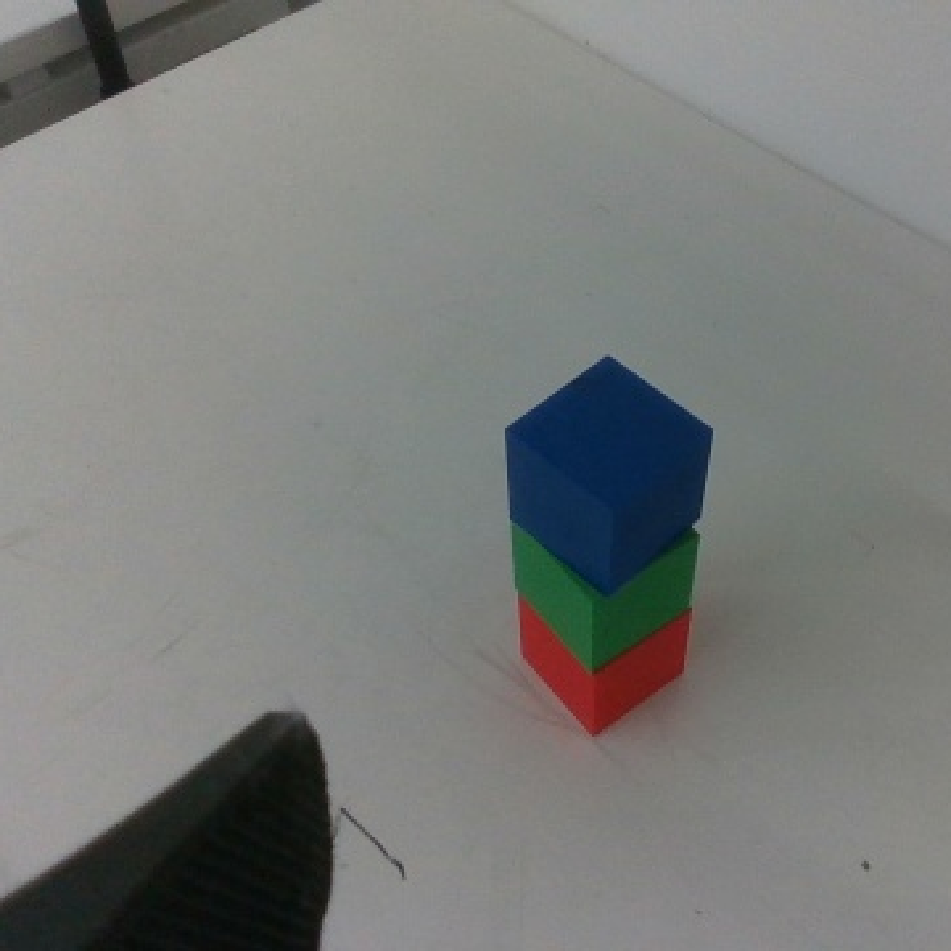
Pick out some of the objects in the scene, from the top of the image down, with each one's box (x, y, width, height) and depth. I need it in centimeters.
1. blue cube: [505, 357, 208, 237]; 38.3 cm
2. green cube: [512, 526, 188, 145]; 43.1 cm
3. red cube: [518, 597, 174, 137]; 47.0 cm

